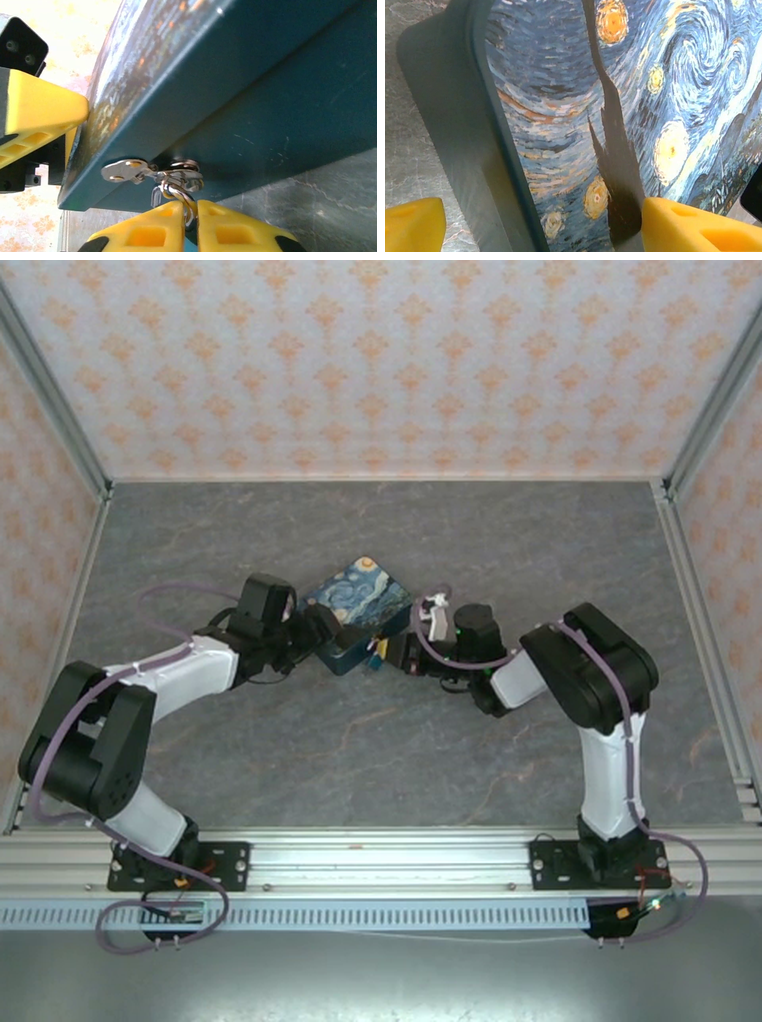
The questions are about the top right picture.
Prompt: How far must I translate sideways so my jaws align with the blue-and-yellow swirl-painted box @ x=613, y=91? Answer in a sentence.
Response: The arm's lateral step to align the jaws with the blue-and-yellow swirl-painted box @ x=613, y=91 is 0.020 m to the right.

